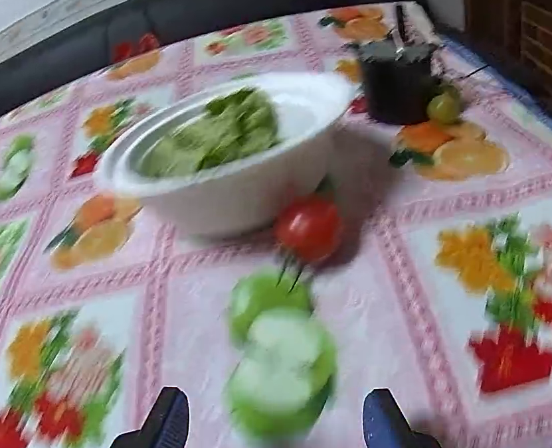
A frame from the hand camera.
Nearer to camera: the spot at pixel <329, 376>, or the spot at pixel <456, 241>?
spot at pixel <329, 376>
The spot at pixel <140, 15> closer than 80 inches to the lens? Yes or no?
Yes
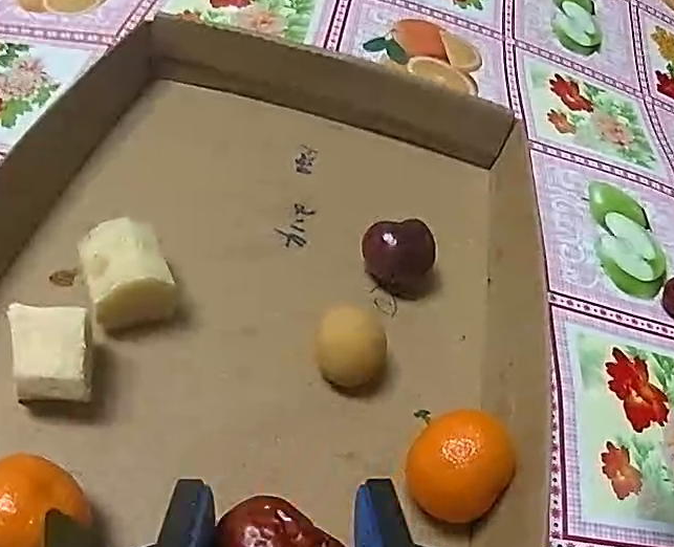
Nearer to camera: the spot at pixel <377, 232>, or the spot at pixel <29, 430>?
spot at pixel <29, 430>
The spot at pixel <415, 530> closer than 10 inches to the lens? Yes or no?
Yes
